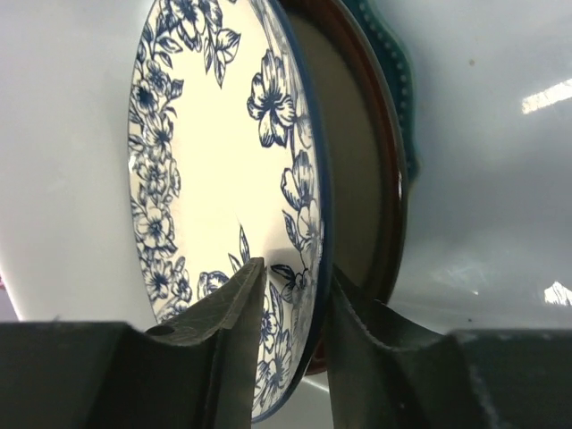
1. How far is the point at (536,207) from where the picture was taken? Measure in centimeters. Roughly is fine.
13 centimeters
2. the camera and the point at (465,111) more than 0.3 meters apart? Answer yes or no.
no
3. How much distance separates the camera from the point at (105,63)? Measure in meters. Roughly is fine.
0.25 meters
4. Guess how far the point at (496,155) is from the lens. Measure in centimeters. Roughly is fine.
13 centimeters
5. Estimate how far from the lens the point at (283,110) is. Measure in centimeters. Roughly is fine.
12 centimeters
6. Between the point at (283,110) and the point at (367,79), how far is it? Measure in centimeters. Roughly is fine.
3 centimeters
